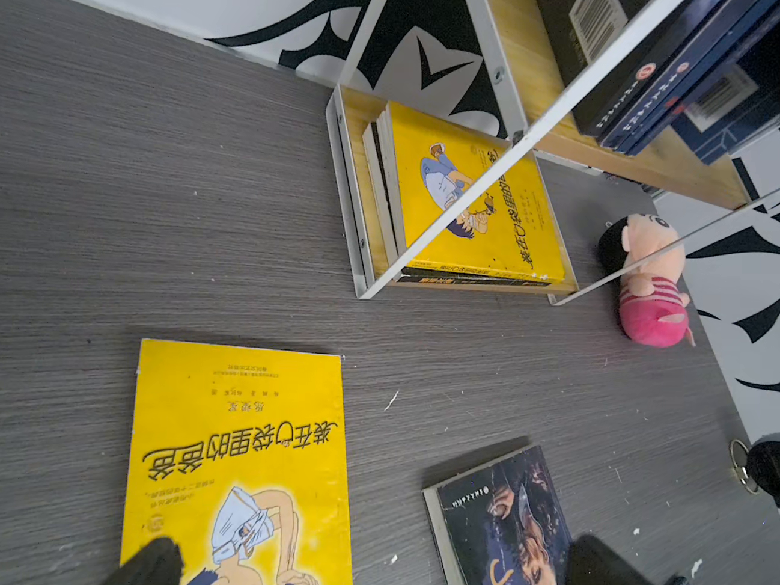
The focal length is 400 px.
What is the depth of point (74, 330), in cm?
26.2
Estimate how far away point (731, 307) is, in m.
0.739
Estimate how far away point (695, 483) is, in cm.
54.8
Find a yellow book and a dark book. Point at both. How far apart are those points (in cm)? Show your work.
Yellow book: pixel (237, 474), depth ≈ 26.8 cm
Dark book: pixel (586, 15), depth ≈ 21.8 cm
Difference across the image ≈ 32.2 cm
Depth difference = 26.8 - 21.8 = 5.0 cm
Distance = sqrt(difference across the image^2 + depth difference^2) = sqrt(32.2^2 + 5.0^2) = 32.6 cm
